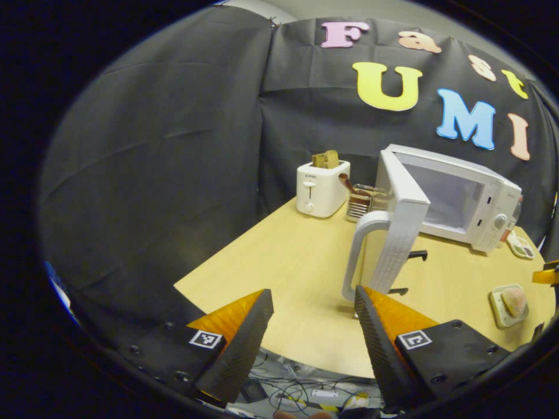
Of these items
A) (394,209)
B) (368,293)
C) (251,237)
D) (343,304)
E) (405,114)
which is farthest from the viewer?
(405,114)

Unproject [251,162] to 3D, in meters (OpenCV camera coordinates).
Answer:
(-0.156, -0.278, 0.950)

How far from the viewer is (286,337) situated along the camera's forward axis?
24.9 centimetres

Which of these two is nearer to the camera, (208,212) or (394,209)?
(394,209)

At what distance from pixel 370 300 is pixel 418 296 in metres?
0.310

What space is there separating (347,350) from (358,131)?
3.104 feet

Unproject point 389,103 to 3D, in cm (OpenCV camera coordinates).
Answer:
(48.9, -59.3, 63.7)

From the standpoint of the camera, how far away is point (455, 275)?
0.924ft

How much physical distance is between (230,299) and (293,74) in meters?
1.075

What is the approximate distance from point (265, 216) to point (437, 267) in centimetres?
97.6

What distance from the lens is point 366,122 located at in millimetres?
738

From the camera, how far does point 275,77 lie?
0.751 m

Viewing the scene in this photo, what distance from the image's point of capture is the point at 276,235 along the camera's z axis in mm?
536

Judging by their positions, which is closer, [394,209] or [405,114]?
[394,209]

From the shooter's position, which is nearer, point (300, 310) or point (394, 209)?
point (394, 209)

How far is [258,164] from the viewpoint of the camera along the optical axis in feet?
3.273

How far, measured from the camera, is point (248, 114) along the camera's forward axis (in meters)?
0.825

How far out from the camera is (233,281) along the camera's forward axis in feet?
1.257

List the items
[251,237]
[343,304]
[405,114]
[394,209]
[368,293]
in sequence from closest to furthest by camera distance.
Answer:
[368,293] → [394,209] → [343,304] → [251,237] → [405,114]

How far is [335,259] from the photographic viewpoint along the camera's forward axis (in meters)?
0.423

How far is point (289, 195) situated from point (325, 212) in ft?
1.745

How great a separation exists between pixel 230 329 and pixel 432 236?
0.629 m

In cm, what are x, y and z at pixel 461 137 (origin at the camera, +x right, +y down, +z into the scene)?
(87.7, -43.9, 51.8)
